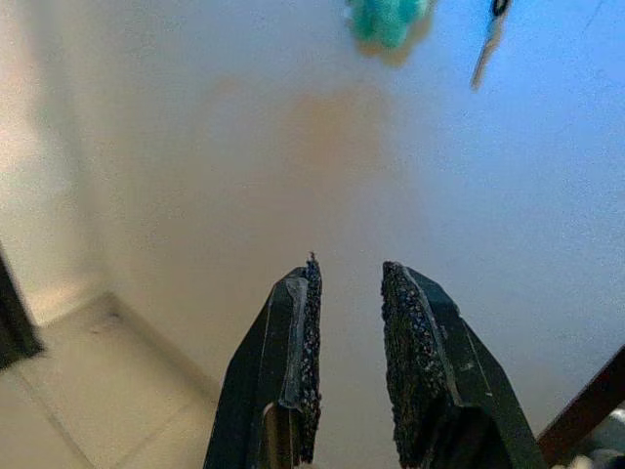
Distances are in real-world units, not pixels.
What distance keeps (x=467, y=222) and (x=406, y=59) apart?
0.165 meters

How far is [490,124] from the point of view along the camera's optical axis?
1.131ft

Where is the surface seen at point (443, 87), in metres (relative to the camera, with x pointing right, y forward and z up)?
(0.118, 0.354, 0.128)

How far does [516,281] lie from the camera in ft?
1.264

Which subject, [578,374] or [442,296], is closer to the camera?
[442,296]

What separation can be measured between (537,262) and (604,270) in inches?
1.99

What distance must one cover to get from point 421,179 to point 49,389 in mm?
949

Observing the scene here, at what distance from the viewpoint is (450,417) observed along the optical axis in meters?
0.067

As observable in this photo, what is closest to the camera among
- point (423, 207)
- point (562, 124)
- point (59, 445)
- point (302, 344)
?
point (302, 344)

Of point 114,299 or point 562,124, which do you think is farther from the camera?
point 114,299

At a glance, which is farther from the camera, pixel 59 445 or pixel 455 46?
pixel 59 445

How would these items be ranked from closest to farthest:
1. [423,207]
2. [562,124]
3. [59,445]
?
[562,124]
[423,207]
[59,445]

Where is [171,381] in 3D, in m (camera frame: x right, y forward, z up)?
(-0.322, 0.898, -0.345)

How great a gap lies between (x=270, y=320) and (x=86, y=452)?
95.3 cm

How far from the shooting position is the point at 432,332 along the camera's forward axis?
79mm

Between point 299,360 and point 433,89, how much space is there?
342mm

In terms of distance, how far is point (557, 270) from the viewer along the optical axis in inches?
14.25

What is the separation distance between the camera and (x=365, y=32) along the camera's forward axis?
14.55 inches

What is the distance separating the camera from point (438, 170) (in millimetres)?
385

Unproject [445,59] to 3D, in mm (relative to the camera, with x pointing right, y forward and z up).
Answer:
(116, 344, 149)

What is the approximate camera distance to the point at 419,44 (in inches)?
13.78

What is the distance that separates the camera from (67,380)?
0.907 meters

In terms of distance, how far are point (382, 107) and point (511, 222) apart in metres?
0.164
